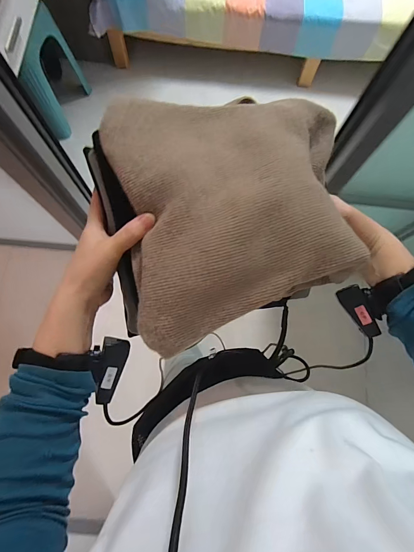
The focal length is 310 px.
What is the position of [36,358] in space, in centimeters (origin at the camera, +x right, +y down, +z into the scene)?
(-16.4, 7.9, 30.2)

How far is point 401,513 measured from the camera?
0.570ft

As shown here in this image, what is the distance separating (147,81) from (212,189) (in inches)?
66.61

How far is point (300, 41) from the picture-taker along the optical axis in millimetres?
1433

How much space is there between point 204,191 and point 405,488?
27.1cm

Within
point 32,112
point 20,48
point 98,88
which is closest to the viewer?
point 32,112

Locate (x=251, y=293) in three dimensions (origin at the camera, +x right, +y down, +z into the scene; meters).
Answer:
(0.044, 0.018, 0.307)

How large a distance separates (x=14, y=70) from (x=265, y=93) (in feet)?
4.172

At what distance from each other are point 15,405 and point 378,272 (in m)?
0.416

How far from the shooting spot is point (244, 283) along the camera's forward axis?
30.0cm

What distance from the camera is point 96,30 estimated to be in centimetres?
140.5

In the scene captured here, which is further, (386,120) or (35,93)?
(35,93)

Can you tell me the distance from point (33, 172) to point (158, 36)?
113.1 cm

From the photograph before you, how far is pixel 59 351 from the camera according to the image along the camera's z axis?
1.009 ft

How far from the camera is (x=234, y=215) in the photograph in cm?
28.8

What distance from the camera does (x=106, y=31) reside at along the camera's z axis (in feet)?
4.700

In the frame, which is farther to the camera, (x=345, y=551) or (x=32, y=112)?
(x=32, y=112)

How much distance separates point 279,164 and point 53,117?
1.433 metres

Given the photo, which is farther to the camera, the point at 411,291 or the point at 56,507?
the point at 411,291

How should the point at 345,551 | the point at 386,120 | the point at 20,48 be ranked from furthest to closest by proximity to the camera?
the point at 20,48 > the point at 386,120 > the point at 345,551

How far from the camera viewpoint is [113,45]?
4.890 ft

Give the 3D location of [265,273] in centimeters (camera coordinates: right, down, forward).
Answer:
(5.6, -0.3, 30.1)

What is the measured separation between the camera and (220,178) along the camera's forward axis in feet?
1.026
